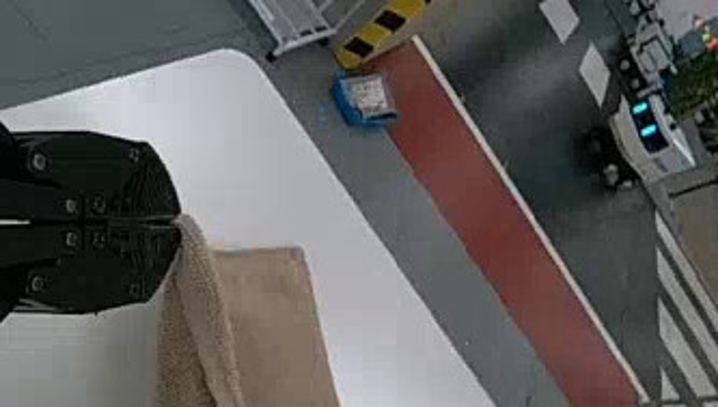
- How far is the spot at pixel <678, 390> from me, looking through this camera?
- 363.3 cm.
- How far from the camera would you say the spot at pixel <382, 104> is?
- 203.7 cm.
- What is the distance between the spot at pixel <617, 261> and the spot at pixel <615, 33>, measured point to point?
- 752.0 cm.
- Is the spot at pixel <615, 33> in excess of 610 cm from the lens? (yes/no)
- Yes.
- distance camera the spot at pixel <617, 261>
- 389.8 cm.
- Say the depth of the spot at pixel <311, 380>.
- 39.6 cm.
